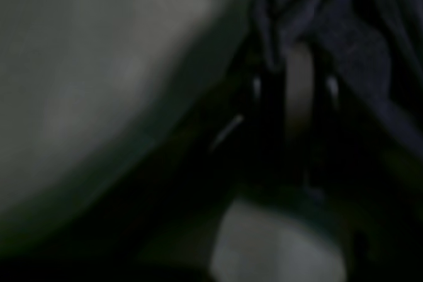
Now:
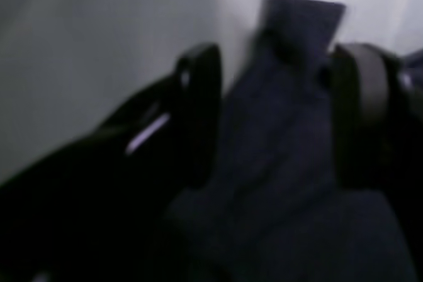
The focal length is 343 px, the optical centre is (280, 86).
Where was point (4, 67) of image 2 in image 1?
out of view
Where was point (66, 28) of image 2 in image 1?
out of view
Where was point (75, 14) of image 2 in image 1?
out of view
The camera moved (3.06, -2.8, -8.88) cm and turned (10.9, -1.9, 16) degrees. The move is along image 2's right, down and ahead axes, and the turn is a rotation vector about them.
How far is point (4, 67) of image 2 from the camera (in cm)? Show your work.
In image 1: out of view, so can't triangulate
Depth ≈ 19.6 cm
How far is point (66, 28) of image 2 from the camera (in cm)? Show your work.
In image 1: out of view, so can't triangulate
Depth ≈ 21.3 cm
